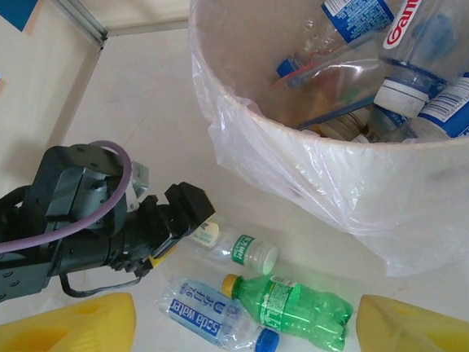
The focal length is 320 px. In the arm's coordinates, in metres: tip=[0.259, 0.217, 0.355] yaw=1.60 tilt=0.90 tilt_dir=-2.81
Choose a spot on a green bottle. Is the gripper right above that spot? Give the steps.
Green bottle: at (286, 305)
Going straight down, the gripper lands at: (338, 319)
Offset right in the picture ≈ -0.055 m
Offset up in the picture ≈ 0.015 m
Picture right, in the arm's axes = (cos(yaw), sin(yaw)) = (cos(1.60), sin(1.60)) = (-0.029, 1.000)
Picture up, in the arm's axes = (-sin(yaw), cos(yaw)) = (-1.000, -0.029)
Move = offset right × picture right + offset up × picture up = -0.055 × (-0.029, 1.000) + 0.015 × (-1.000, -0.029) = (-0.013, -0.055) m
New position = tip + move = (0.259, 0.217) + (-0.013, -0.055) = (0.246, 0.162) m
Length of the move = √((-0.013)² + (-0.055)²) = 0.057 m
Lined up (within 0.02 m)? 0.057 ≥ 0.02, so no
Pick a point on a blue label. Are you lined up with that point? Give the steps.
Blue label: at (354, 18)
Going straight down, the gripper lands at: (338, 319)
Offset right in the picture ≈ 0.053 m
Offset up in the picture ≈ 0.245 m
Picture right, in the arm's axes = (cos(yaw), sin(yaw)) = (cos(1.60), sin(1.60)) = (-0.029, 1.000)
Picture up, in the arm's axes = (-sin(yaw), cos(yaw)) = (-1.000, -0.029)
Move = offset right × picture right + offset up × picture up = 0.053 × (-0.029, 1.000) + 0.245 × (-1.000, -0.029) = (-0.247, 0.046) m
New position = tip + move = (0.259, 0.217) + (-0.247, 0.046) = (0.012, 0.263) m
Length of the move = √((-0.247)² + 0.046²) = 0.251 m
Lined up (within 0.02 m)? 0.251 ≥ 0.02, so no
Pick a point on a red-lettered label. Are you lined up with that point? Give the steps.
Red-lettered label: at (401, 24)
Going straight down, the gripper lands at: (338, 319)
Offset right in the picture ≈ 0.075 m
Offset up in the picture ≈ 0.171 m
Picture right, in the arm's axes = (cos(yaw), sin(yaw)) = (cos(1.60), sin(1.60)) = (-0.029, 1.000)
Picture up, in the arm's axes = (-sin(yaw), cos(yaw)) = (-1.000, -0.029)
Move = offset right × picture right + offset up × picture up = 0.075 × (-0.029, 1.000) + 0.171 × (-1.000, -0.029) = (-0.173, 0.070) m
New position = tip + move = (0.259, 0.217) + (-0.173, 0.070) = (0.086, 0.287) m
Length of the move = √((-0.173)² + 0.070²) = 0.187 m
Lined up (within 0.02 m)? 0.187 ≥ 0.02, so no
